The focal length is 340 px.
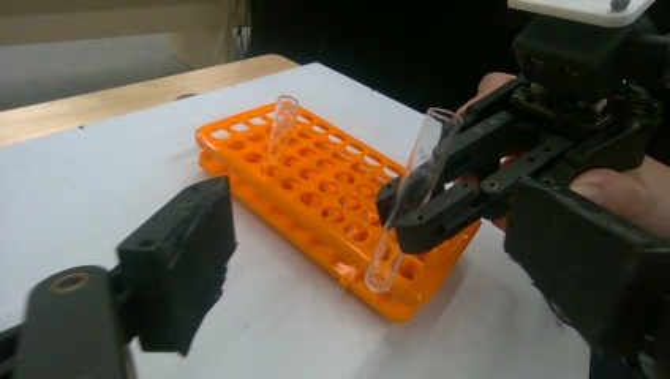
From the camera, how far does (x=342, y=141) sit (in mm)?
351

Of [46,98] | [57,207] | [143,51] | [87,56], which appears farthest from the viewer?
[143,51]

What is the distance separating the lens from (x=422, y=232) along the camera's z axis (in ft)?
0.498

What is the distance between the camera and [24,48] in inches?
70.96

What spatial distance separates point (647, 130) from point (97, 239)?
0.343 m

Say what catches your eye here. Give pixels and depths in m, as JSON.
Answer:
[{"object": "tube", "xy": [414, 185], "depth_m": 0.153}, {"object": "rack", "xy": [316, 182], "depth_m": 0.285}]

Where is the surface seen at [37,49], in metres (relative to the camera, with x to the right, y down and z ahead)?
(-1.588, -0.747, 1.818)

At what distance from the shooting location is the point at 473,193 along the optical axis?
15.3 cm

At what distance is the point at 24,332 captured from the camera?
55 millimetres

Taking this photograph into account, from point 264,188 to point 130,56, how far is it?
2.189 m

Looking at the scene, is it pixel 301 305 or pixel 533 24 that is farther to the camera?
pixel 301 305

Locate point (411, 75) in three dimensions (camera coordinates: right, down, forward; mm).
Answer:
(263, -393, 1173)

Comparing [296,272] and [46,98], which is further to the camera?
[46,98]

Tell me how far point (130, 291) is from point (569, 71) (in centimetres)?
18.4

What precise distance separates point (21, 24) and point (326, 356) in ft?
5.070

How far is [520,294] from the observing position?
0.302 meters

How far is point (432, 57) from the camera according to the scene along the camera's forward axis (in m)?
1.105

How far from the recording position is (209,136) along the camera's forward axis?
1.003 feet
